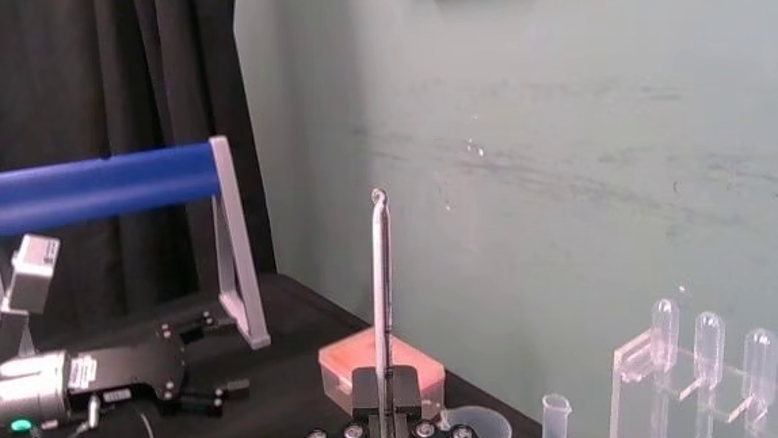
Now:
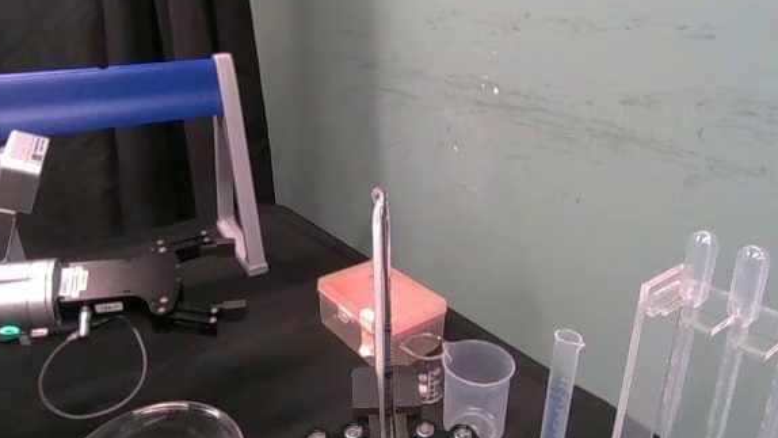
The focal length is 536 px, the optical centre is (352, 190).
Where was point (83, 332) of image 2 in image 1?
[92, 423]
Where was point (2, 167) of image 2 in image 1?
[16, 272]
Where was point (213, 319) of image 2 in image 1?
[218, 401]
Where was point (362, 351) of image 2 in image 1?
hidden
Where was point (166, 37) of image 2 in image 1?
[164, 117]
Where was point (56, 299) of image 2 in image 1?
[66, 390]
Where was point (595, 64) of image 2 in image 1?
[571, 125]
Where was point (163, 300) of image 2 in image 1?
[169, 385]
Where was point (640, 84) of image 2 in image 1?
[614, 142]
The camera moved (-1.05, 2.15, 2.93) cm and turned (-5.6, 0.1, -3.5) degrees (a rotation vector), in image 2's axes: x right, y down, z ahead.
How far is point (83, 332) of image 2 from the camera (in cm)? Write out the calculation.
In image 1: (92, 423)
Lens distortion: small
Corrected for the turn = (92, 423) rotated by (5.6, -0.1, 3.5) degrees = (88, 348)
Parallax in y = 348 - 332 = 16 px
Pixels from centre = 348 - 190 = 158 px
Depth = (focal length * move down - pixels from centre * move ahead) / parallax = (536 * 2.15 - 158 * 2.93) / 16 = (1152.4 - 462.94) / 16 = 689.46 / 16 = 43.1 cm
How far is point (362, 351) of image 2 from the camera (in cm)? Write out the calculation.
In image 1: hidden, so can't triangulate
Depth ≈ 52.8 cm
